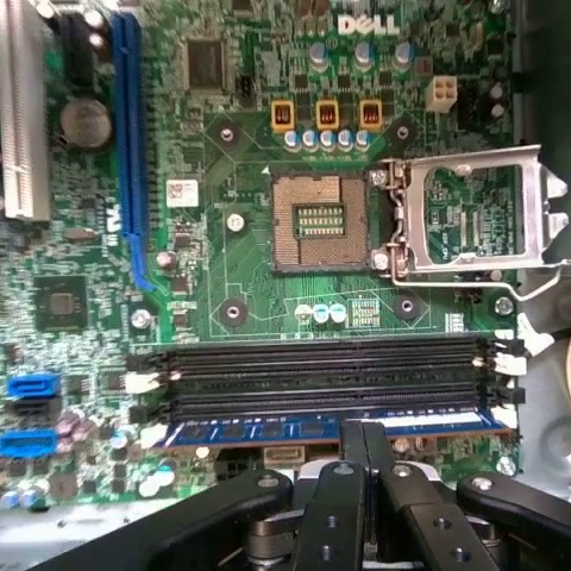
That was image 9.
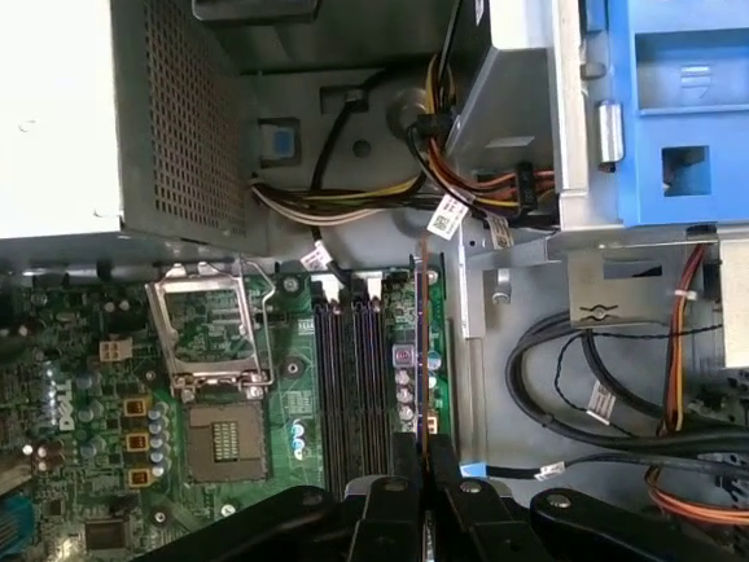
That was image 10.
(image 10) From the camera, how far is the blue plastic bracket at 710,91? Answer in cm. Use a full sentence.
The camera sees the blue plastic bracket at 710,91 at a depth of 11.6cm.

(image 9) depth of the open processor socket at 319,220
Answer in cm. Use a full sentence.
The camera is separated from the open processor socket at 319,220 by 20.0cm.

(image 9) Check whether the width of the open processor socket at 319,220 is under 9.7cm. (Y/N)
Y

